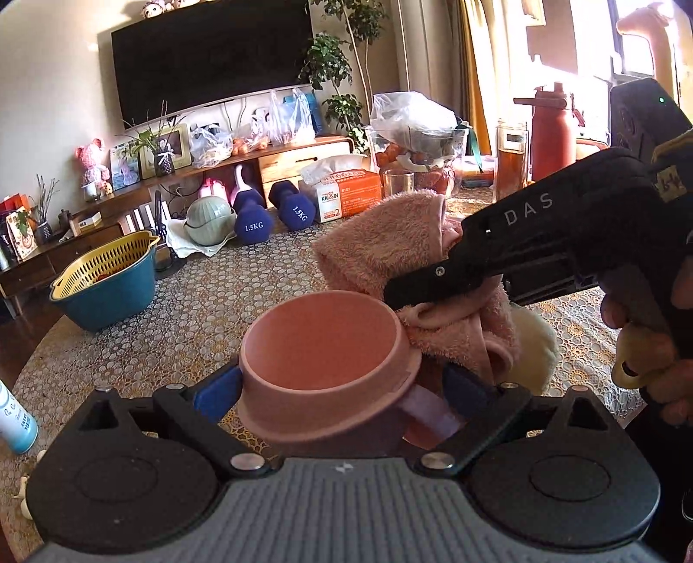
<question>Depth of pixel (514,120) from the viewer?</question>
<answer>440 millimetres</answer>
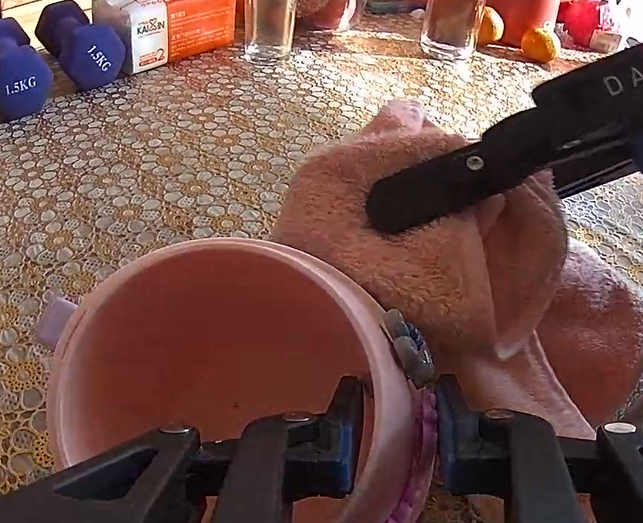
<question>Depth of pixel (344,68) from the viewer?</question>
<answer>528 millimetres</answer>
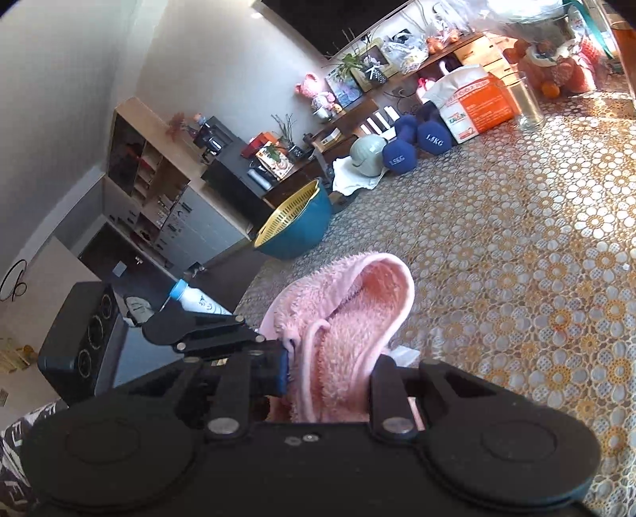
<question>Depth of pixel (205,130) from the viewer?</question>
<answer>2436 millimetres</answer>
